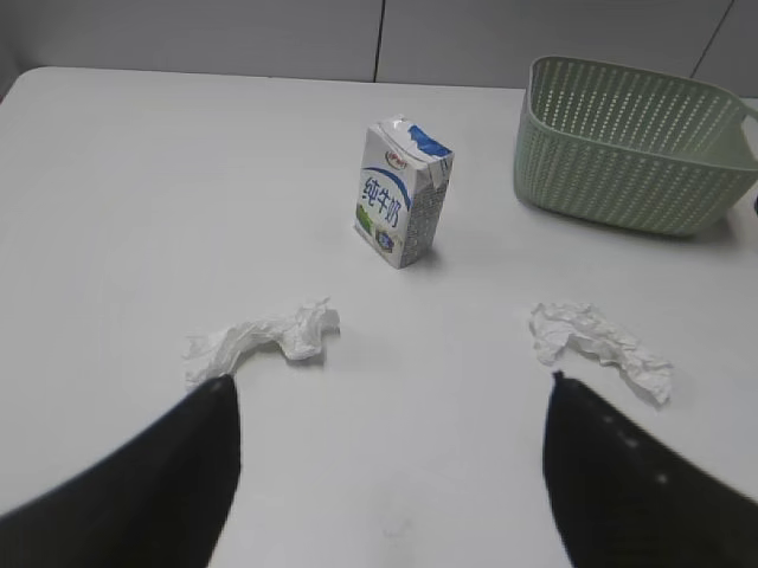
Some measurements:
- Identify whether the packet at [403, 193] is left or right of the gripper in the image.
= right
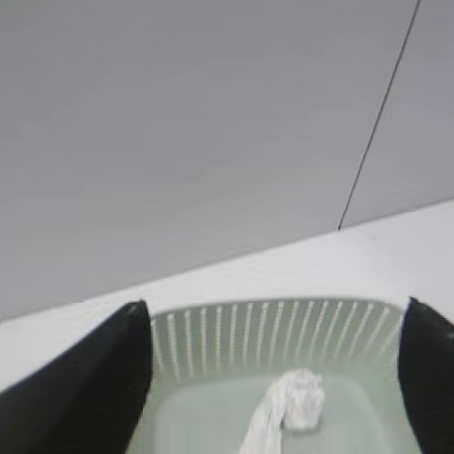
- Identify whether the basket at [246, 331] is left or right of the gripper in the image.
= left
